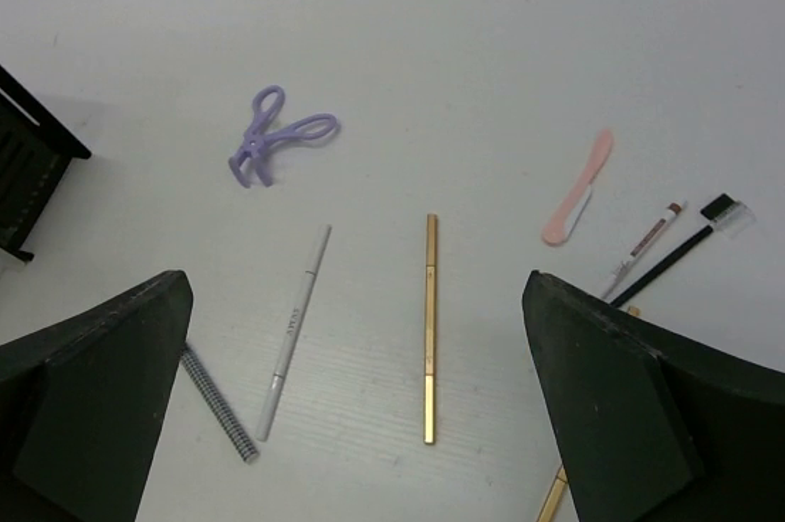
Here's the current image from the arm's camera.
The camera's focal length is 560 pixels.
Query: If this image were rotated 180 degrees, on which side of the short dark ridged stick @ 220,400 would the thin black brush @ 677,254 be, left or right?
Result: Left.
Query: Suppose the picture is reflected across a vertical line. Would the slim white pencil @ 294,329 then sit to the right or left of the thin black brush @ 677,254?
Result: Right.
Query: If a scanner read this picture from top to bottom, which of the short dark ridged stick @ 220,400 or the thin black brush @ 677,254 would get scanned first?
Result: The thin black brush.
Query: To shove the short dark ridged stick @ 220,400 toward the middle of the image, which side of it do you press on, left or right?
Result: Left.
